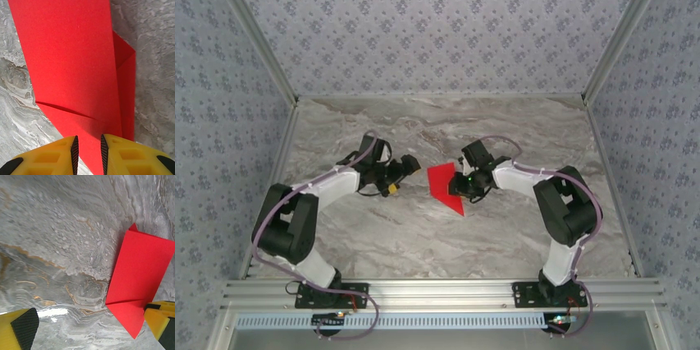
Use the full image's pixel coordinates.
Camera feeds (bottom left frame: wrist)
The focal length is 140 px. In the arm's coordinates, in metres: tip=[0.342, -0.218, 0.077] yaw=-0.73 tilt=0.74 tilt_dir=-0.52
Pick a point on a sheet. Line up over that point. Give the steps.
Sheet: pixel (139, 266)
Where the gripper would land: (62, 284)
Error right in the image: about 0.108 m
Error up in the image: about -0.005 m (measured in the arm's xy plane; from this camera angle, the point appears above the landing spot)
Image right, in the arm's axes = (cos(yaw), sin(yaw)) = (cos(-0.73), sin(-0.73)) = (0.745, -0.667)
Image up, in the arm's axes = (-sin(yaw), cos(yaw)) = (0.667, 0.745)
Move = error right * image right + error up * image up = 0.108 * (0.745, -0.667) + (-0.005) * (0.667, 0.745) = (0.077, -0.076) m
Goal = tip + move = (0.342, -0.218) + (0.077, -0.076) = (0.419, -0.294) m
Length of the move = sqrt(0.077^2 + (-0.076)^2) = 0.108 m
Lined up to begin with (within 0.02 m)? 0.108 >= 0.02, so no
